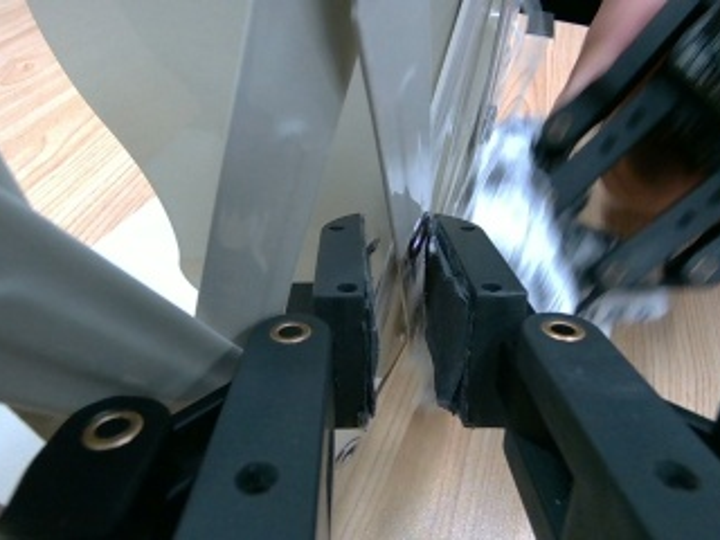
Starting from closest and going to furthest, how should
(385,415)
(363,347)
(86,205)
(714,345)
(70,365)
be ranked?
(70,365)
(363,347)
(385,415)
(714,345)
(86,205)

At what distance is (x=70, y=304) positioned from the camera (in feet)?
0.19

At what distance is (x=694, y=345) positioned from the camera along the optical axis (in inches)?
7.60

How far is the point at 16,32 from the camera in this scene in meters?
0.34

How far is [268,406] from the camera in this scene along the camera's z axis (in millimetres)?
62

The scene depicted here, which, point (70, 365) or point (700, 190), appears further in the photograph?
point (700, 190)

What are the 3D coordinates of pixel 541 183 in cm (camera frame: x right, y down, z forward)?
(5.5, -2.6, 14.8)

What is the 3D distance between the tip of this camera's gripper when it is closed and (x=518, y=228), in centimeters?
5.3

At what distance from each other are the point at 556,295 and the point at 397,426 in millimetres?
68

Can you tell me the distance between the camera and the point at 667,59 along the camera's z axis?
0.13 meters

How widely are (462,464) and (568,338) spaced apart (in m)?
0.10

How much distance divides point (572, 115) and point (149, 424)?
0.14 m

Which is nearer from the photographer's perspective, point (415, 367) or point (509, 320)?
point (509, 320)

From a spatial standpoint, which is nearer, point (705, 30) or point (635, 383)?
point (635, 383)

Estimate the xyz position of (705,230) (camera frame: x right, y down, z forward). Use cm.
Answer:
(9.5, -1.1, 13.1)

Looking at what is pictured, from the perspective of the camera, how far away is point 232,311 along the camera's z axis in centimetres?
7.9

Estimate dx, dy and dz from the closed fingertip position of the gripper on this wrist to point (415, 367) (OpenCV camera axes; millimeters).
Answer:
(9, 29, 68)

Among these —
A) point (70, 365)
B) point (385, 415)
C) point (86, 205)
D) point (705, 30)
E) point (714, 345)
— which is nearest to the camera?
point (70, 365)

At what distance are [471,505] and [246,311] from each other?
11.0cm

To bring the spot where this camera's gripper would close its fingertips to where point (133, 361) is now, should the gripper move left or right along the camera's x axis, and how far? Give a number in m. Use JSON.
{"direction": "left", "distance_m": 0.043}

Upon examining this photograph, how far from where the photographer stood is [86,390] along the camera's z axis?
66mm

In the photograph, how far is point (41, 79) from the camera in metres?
0.30

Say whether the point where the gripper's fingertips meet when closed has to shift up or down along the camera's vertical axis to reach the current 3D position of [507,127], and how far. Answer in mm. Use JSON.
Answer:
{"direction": "up", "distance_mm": 56}

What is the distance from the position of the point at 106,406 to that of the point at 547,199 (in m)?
0.13

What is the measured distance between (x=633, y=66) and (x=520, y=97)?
0.19 metres

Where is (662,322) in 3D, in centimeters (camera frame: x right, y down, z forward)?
(12.6, 2.2, 20.0)

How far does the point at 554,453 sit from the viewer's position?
7.1cm
